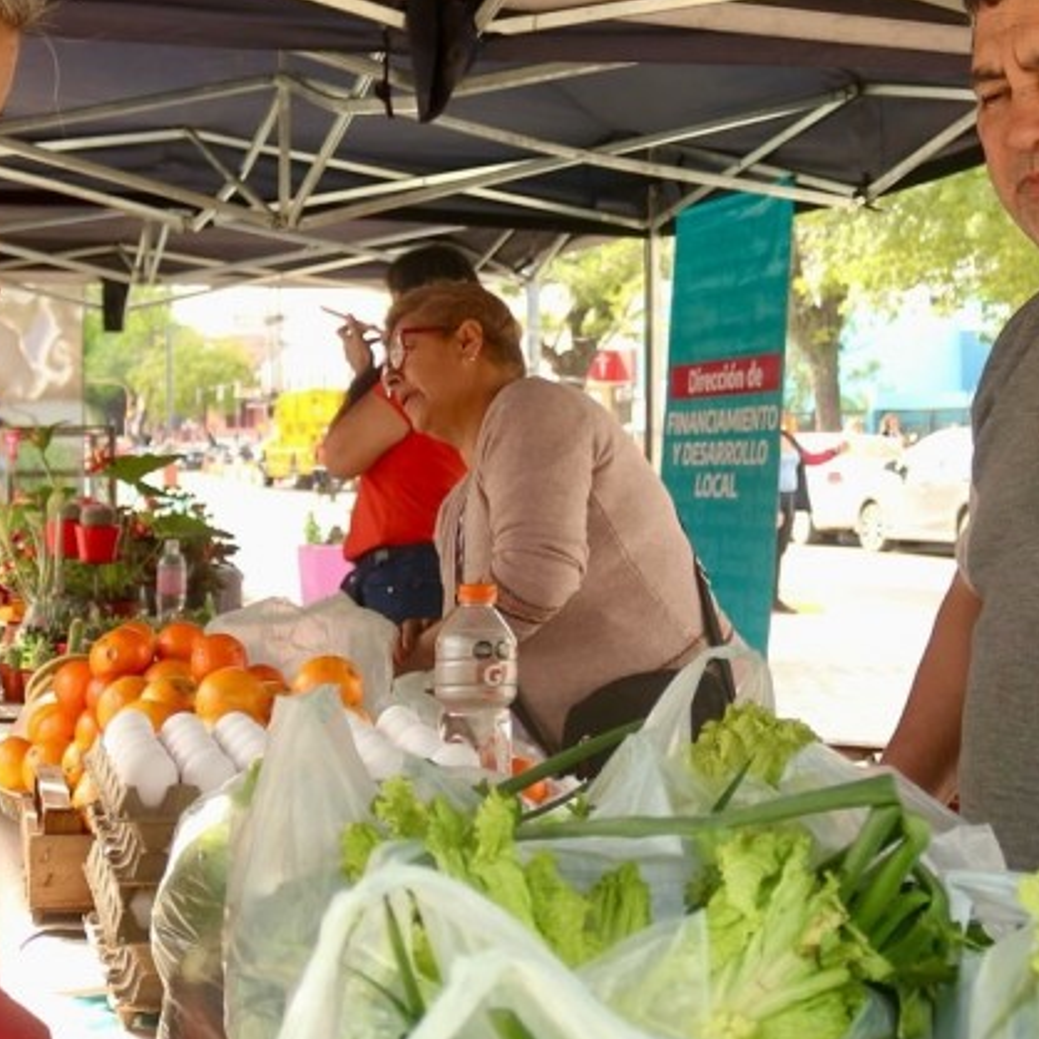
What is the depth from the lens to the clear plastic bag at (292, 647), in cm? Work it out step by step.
Edges: (208, 625), (390, 701)
Real span across the view ~ 36.3 cm
Span in the image = sqrt((390 - 208)**2 + (701 - 625)**2) = 197 px
Focal length ~ 1860 px
Distance from the camera = focal length * real span / span in the image = 1860 * 36.3 / 197 = 342.7 cm
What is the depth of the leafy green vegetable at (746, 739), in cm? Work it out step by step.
Edges: (692, 741), (817, 741)
Real span across the view ~ 9.1 cm
Span in the image = 817 - 692 = 125 px
Distance from the camera = focal length * real span / span in the image = 1860 * 9.1 / 125 = 135.4 cm
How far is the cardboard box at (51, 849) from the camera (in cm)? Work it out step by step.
Edges: (52, 772), (62, 925)
Real span across the view ~ 20.1 cm
Span in the image = sqrt((62 - 52)**2 + (925 - 772)**2) = 153 px
Distance from the camera = focal length * real span / span in the image = 1860 * 20.1 / 153 = 244.4 cm
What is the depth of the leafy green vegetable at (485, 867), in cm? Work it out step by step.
Edges: (368, 807), (649, 922)
Real span across the view ~ 17.8 cm
Span in the image = sqrt((649 - 368)**2 + (922 - 807)**2) = 304 px
Distance from the camera = focal length * real span / span in the image = 1860 * 17.8 / 304 = 108.9 cm
